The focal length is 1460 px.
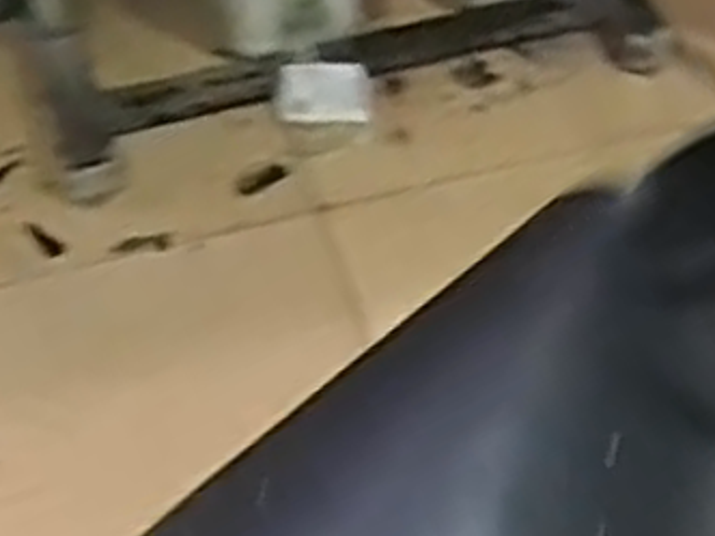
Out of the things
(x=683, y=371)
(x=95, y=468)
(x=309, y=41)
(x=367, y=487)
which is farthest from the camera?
(x=309, y=41)

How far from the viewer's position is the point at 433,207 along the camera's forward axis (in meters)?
1.85

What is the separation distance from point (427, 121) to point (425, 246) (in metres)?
0.17

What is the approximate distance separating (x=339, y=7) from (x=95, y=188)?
380 millimetres

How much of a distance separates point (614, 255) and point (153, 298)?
145.8 centimetres

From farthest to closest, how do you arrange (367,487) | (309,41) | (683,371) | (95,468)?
1. (309,41)
2. (95,468)
3. (367,487)
4. (683,371)

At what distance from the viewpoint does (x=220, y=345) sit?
5.782ft

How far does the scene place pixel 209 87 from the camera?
193.7 cm

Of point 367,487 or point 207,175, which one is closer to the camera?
point 367,487

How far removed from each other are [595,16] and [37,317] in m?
0.84

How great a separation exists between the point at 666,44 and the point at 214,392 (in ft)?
2.46

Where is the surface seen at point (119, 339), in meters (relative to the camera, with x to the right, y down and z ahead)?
(-0.280, 0.084, 1.731)

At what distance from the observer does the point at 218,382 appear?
1.76 meters

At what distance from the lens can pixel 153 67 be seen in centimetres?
193.6

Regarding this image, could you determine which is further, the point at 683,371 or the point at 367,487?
the point at 367,487

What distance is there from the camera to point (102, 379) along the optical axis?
1713mm

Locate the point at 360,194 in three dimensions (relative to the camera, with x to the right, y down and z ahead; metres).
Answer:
(0.004, -0.091, 1.823)

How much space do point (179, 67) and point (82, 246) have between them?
0.30 meters

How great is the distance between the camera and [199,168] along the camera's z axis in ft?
6.08

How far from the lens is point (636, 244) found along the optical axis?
32.5 cm

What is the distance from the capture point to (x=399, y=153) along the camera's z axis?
6.100ft

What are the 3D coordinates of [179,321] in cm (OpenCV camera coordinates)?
(-21.2, 6.4, 175.4)

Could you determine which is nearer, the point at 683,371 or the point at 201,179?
the point at 683,371
